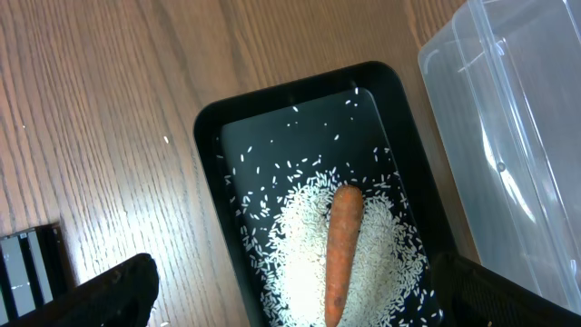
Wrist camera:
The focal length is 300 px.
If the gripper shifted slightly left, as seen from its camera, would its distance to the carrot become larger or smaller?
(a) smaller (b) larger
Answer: b
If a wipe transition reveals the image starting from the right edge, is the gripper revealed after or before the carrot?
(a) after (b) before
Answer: a
